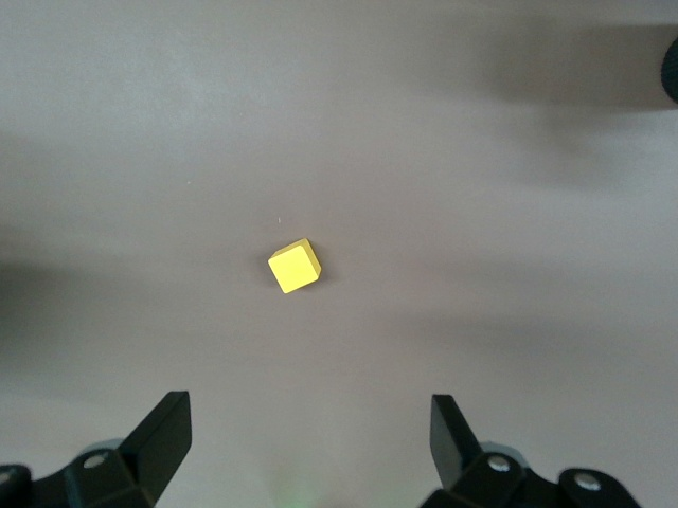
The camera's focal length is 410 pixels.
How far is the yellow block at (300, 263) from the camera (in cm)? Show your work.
Physical size ≈ 5.5 cm
Edges: (276, 276), (315, 256)
Size in pixels = √((315 − 276)² + (276 − 256)²) = 44 px
Depth = focal length × physical size ÷ size in pixels = 410 × 5.5 ÷ 44 = 51.2 cm
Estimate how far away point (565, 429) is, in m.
0.613
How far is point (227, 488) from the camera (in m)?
0.665
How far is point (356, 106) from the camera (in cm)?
52.1
